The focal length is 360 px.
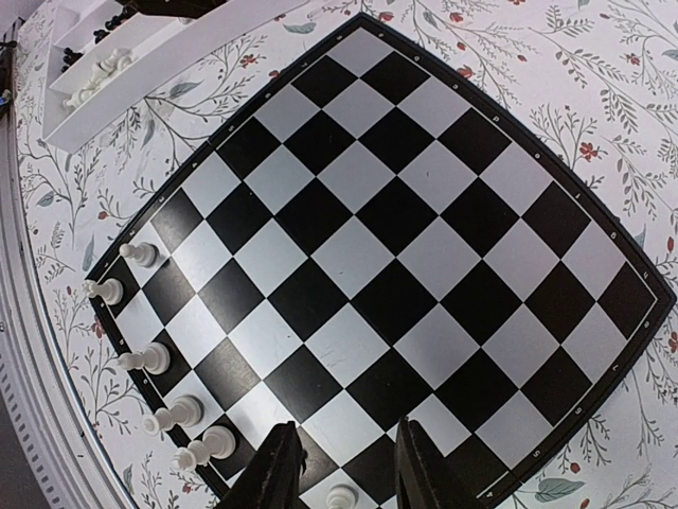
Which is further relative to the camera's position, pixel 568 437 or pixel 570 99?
pixel 570 99

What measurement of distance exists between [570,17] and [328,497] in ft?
1.227

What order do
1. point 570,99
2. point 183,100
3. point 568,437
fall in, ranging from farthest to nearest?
1. point 183,100
2. point 570,99
3. point 568,437

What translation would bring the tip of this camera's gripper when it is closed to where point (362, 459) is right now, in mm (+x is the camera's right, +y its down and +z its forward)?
(10, 55, 73)

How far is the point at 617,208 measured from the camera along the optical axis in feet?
0.588

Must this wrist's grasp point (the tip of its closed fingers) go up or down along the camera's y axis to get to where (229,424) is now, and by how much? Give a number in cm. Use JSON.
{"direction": "down", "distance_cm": 4.4}

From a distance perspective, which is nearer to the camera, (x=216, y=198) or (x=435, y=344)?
(x=435, y=344)

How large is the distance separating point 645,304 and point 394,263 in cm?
15.0

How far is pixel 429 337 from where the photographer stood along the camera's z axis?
172 mm

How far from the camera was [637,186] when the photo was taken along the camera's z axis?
0.178 meters

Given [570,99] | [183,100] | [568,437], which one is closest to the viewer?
[568,437]

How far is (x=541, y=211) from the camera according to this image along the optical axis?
172mm

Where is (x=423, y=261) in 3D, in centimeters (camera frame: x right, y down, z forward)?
(4.2, 0.5, 17.9)

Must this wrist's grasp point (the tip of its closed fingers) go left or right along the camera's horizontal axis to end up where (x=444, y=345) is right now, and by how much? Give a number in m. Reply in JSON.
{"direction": "right", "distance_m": 0.050}

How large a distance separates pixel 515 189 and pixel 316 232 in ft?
0.362

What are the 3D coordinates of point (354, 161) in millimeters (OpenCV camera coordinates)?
(7, -50, 196)

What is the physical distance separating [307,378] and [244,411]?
0.043 metres

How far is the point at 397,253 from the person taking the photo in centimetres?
18.2

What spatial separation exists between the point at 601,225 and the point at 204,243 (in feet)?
0.748

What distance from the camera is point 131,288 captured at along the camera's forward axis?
20.8 centimetres

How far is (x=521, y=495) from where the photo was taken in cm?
16.0

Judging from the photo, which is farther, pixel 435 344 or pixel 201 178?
pixel 201 178

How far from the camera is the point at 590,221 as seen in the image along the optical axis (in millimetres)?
166

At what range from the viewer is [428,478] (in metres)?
0.063

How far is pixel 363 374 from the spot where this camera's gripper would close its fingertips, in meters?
0.082

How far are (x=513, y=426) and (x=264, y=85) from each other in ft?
0.871

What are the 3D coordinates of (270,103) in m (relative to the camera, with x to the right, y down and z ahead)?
(-0.044, -0.094, 0.213)
